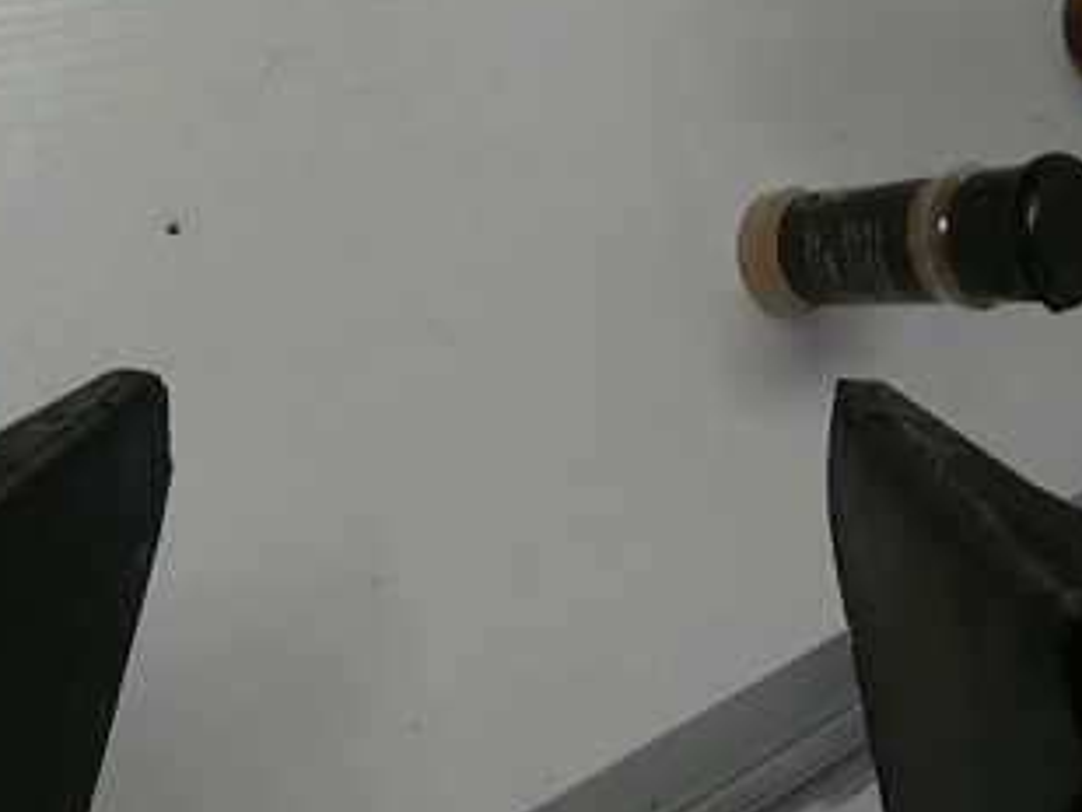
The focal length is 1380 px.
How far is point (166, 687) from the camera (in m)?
0.310
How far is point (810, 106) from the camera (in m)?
0.449
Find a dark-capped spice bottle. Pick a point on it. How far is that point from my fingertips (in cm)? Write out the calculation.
Where the fingertips would meet: at (491, 403), depth ≈ 14.9 cm
Dark-capped spice bottle: at (975, 236), depth ≈ 35.5 cm
Forward = object depth - fingertip depth = 35.5 - 14.9 = 20.6 cm
Right of the fingertips ≈ 11.8 cm
Down from the fingertips ≈ -2.0 cm
Straight-line distance = √(forward² + right² + down²) = √(20.6² + 11.8² + (-2.0)²) = 23.8 cm
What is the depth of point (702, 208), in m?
0.417
